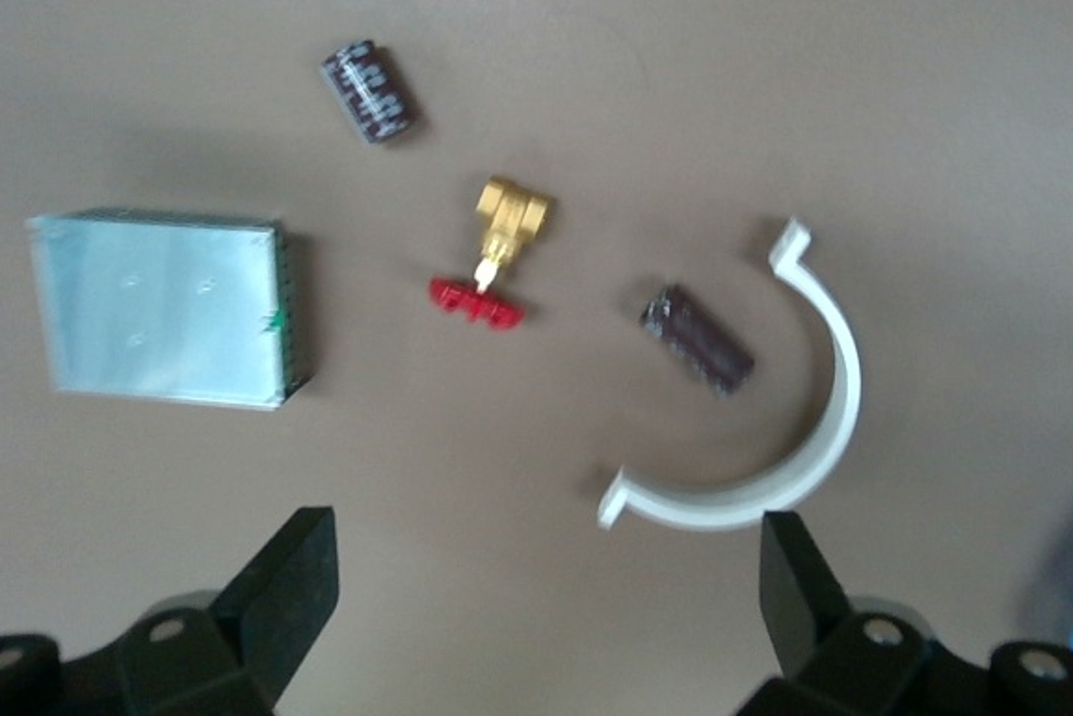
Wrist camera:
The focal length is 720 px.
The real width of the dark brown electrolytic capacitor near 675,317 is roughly 2.8 cm.
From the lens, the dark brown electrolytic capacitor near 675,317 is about 39.0 cm away.
